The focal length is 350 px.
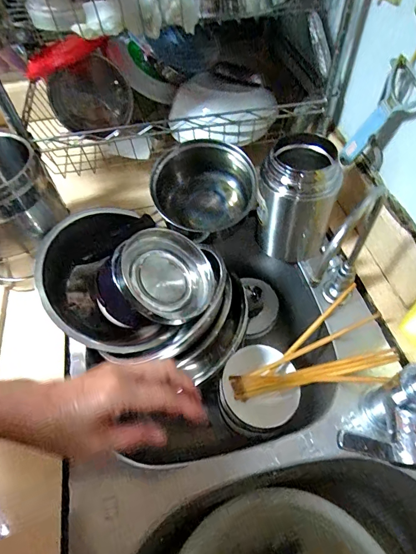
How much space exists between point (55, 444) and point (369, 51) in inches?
23.32

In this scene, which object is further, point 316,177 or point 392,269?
point 392,269

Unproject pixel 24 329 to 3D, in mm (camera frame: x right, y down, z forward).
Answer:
(-294, 82, 572)

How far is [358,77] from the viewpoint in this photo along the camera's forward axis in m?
0.501

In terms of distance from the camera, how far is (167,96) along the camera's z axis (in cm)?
63.9

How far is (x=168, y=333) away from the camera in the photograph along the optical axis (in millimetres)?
495

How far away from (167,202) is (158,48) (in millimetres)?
284

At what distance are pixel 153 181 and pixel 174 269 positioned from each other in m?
0.143

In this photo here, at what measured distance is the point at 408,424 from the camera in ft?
1.085

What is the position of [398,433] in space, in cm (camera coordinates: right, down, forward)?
(18.1, 14.9, 33.0)

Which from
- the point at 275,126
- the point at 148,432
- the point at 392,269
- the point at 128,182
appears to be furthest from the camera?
the point at 128,182

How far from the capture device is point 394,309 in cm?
47.9

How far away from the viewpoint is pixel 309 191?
1.436ft

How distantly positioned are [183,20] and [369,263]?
0.423 metres

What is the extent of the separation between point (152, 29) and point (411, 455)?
1.804 ft

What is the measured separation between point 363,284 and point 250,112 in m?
0.310

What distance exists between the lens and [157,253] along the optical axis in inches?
19.05

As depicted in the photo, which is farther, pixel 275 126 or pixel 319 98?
pixel 275 126

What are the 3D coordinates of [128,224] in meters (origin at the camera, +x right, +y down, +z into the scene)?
(-0.117, -0.079, 0.516)

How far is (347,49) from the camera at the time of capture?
0.469m

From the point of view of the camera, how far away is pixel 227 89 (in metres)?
0.570

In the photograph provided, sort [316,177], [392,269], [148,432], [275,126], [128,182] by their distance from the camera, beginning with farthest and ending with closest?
1. [128,182]
2. [275,126]
3. [392,269]
4. [316,177]
5. [148,432]

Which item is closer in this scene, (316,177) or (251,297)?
(316,177)
